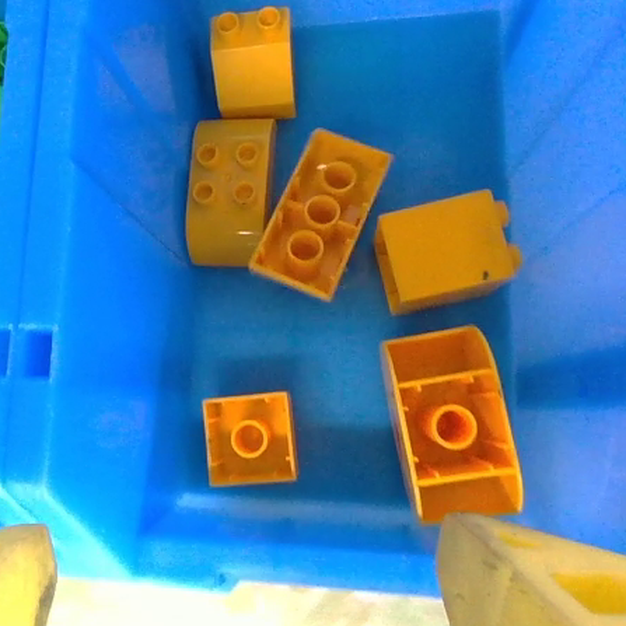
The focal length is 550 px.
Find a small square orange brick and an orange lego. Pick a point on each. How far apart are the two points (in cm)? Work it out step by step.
Small square orange brick: at (251, 441), depth ≈ 20.2 cm
Orange lego: at (304, 252), depth ≈ 21.0 cm
Gap in the image plane ≈ 7.4 cm
Depth gap = 21.0 − 20.2 = 0.8 cm
Straight-line distance = √(gap in the image plane² + depth gap²) = √(7.4² + 0.8²) = 7.4 cm
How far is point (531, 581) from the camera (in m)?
0.066
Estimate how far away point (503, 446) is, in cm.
16.6
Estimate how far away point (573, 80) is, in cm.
15.9
